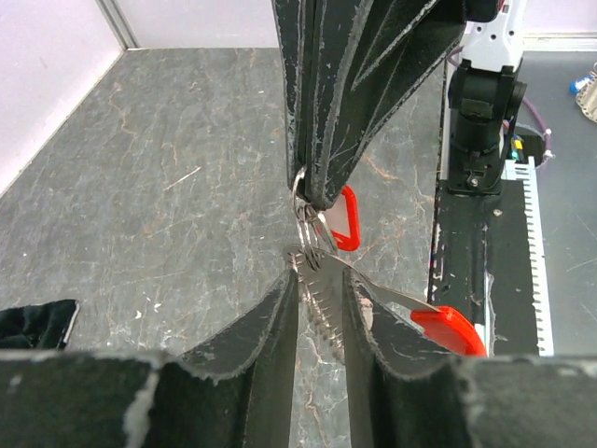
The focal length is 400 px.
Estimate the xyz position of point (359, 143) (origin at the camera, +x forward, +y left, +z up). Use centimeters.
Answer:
(13.3, -2.0, 2.7)

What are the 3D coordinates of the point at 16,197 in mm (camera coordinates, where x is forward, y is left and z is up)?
(694, 467, 44)

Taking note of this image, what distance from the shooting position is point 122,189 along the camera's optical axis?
2.166 feet

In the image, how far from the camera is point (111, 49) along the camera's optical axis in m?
0.932

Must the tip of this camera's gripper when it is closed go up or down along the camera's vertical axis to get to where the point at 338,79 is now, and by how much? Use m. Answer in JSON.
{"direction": "up", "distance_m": 0.057}

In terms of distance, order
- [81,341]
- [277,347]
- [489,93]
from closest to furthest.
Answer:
[277,347], [489,93], [81,341]

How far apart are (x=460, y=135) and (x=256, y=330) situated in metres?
0.543

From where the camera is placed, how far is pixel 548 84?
2.097 ft

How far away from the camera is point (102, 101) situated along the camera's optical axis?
827 mm

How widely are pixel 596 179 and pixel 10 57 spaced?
952mm

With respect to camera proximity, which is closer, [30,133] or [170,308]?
[170,308]

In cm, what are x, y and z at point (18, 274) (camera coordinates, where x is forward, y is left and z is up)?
(59.2, 39.6, -7.2)

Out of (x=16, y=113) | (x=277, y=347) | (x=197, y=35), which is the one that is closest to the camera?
(x=277, y=347)

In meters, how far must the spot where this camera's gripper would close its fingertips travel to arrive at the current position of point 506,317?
0.367

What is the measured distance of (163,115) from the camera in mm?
763

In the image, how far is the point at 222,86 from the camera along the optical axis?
31.05 inches

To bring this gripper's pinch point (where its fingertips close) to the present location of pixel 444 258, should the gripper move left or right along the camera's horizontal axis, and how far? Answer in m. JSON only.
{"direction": "right", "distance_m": 0.174}

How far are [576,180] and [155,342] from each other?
0.582 meters

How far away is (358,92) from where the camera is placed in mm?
122

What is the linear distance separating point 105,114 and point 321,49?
80.5cm

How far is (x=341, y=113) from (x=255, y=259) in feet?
1.427

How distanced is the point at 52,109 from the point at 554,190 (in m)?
0.887

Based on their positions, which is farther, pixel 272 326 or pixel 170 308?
pixel 170 308

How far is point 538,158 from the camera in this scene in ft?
1.807

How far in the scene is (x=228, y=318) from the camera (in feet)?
1.618

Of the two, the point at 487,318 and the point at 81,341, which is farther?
the point at 81,341

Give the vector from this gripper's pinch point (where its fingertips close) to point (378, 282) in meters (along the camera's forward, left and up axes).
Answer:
(0.336, -0.090, -0.052)
